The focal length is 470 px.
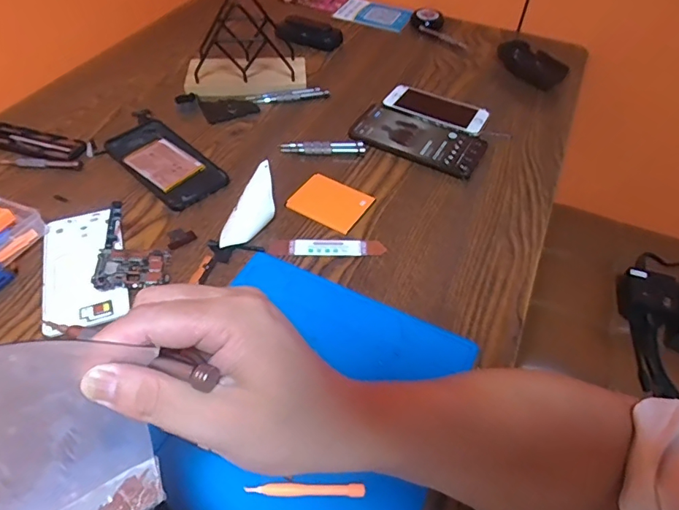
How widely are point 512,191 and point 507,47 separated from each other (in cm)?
33.2

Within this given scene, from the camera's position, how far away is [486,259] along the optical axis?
48.1cm

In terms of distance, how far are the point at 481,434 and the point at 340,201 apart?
0.310 meters

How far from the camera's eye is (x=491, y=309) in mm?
444

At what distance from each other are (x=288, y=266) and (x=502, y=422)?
24.8 cm

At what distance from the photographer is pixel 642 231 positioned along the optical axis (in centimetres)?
91.8

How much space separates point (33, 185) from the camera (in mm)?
534

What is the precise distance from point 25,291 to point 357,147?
1.263ft

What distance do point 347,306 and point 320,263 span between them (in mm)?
60

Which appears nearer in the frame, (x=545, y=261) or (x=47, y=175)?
(x=47, y=175)

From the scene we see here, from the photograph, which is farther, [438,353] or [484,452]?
[438,353]

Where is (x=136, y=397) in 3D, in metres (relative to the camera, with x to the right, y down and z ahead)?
(-0.087, 0.061, 0.202)

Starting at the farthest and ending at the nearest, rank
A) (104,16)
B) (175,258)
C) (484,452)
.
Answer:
(104,16), (175,258), (484,452)

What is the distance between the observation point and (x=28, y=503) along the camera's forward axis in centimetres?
18.5

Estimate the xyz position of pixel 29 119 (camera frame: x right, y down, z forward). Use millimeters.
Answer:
(-402, -176, 614)

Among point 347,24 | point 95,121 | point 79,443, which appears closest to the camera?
point 79,443

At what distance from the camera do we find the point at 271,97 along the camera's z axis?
25.98 inches

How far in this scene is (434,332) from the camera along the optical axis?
1.381 ft

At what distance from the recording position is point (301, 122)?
0.633m

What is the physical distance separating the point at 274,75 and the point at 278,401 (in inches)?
22.46

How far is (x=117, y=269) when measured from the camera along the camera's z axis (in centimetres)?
45.0

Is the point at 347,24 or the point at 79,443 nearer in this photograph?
the point at 79,443

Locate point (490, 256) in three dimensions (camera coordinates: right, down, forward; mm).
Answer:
(155, 1, 483)
